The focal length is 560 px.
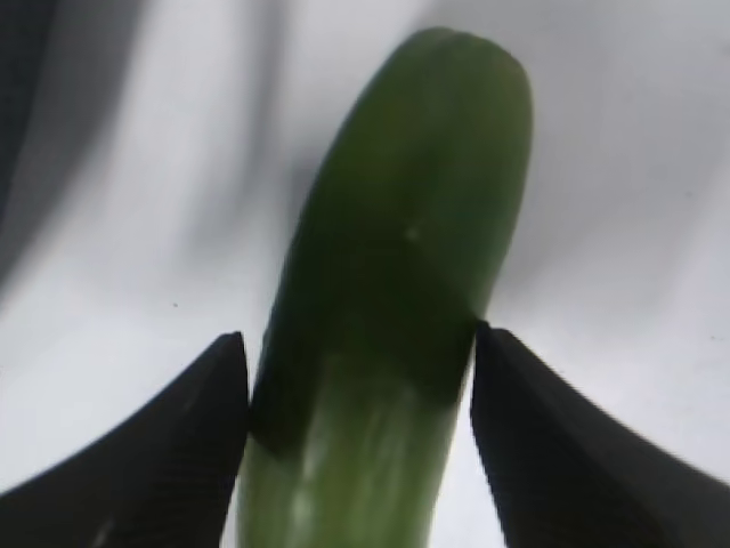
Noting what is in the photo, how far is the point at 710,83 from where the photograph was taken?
12.6 centimetres

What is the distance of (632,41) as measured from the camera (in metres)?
0.13

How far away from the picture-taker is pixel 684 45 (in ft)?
0.41

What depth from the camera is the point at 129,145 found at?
151 mm

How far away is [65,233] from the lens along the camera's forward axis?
0.524ft

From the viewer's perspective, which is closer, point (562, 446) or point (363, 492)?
point (562, 446)

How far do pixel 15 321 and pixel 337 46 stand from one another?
0.12 meters

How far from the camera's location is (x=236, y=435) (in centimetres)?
10.8

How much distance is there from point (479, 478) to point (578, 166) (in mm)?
88

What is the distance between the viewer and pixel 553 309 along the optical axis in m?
0.14

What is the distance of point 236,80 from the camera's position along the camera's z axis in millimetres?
143

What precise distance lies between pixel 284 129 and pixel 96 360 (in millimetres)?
90

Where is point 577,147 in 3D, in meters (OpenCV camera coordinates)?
(0.050, -0.025, 0.134)

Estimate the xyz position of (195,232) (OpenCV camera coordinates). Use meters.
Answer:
(-0.047, -0.005, 0.153)

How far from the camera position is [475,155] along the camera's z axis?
11.4cm

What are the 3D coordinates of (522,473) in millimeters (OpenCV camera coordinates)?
(25, 36, 92)

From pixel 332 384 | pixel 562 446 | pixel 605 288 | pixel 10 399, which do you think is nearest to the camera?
pixel 562 446

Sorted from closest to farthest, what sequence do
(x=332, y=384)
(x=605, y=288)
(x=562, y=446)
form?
(x=562, y=446) → (x=332, y=384) → (x=605, y=288)

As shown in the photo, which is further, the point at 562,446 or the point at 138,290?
the point at 138,290

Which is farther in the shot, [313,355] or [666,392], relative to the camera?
[666,392]

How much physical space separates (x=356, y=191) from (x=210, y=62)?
0.06 m

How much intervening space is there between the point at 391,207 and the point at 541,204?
4.8 centimetres
